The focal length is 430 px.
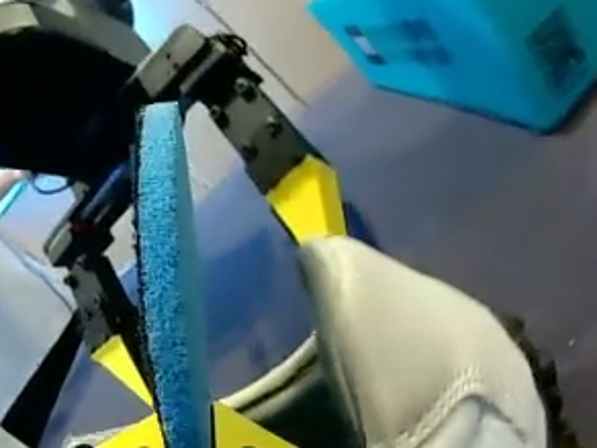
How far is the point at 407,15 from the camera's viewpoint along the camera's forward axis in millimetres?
298

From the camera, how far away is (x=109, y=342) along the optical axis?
17.5cm

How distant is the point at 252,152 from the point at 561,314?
15.1cm

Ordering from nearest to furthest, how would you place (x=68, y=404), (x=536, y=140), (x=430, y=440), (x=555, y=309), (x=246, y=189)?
1. (x=430, y=440)
2. (x=555, y=309)
3. (x=536, y=140)
4. (x=68, y=404)
5. (x=246, y=189)

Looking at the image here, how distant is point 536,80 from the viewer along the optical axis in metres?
0.23

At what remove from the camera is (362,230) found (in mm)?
332

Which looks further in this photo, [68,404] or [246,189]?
[246,189]

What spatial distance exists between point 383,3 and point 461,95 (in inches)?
3.80

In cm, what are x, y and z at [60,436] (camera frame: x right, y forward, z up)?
(-28.1, 42.2, -26.4)

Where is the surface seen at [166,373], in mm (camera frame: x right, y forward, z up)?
(-22, 69, -26)

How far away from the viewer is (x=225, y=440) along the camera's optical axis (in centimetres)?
8.7

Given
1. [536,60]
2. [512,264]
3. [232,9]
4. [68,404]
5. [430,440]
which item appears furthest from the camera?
[232,9]

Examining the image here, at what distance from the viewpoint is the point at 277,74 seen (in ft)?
5.78

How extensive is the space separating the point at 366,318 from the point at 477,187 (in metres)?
0.21

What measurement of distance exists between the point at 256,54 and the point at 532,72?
1.64m

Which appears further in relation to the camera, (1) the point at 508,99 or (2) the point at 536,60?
(1) the point at 508,99

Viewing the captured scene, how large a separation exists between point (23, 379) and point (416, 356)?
2.666ft

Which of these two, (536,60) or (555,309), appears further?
(536,60)

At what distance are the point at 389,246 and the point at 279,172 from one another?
146mm

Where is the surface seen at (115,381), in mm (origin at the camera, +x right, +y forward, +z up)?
(-206, 443, -184)

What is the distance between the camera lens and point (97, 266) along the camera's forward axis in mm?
189

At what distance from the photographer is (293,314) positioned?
0.31 meters

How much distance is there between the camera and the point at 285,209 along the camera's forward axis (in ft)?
0.54
